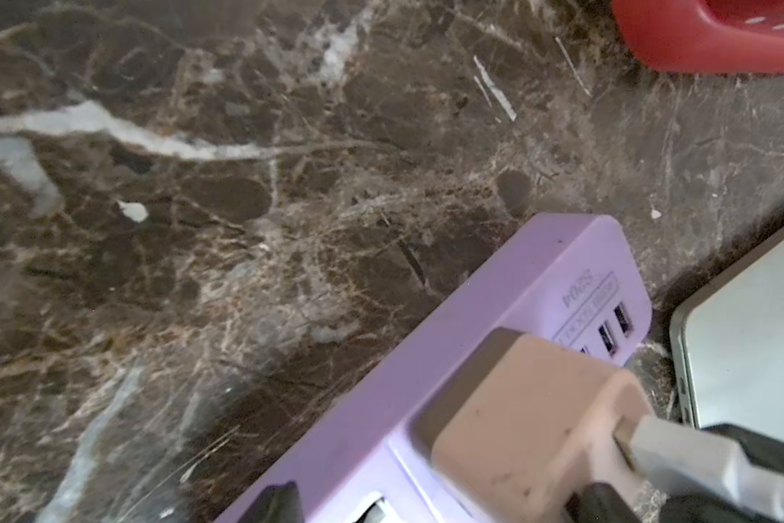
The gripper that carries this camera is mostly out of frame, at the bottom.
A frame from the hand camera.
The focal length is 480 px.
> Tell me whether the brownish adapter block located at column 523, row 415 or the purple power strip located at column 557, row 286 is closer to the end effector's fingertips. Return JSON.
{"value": "brownish adapter block"}
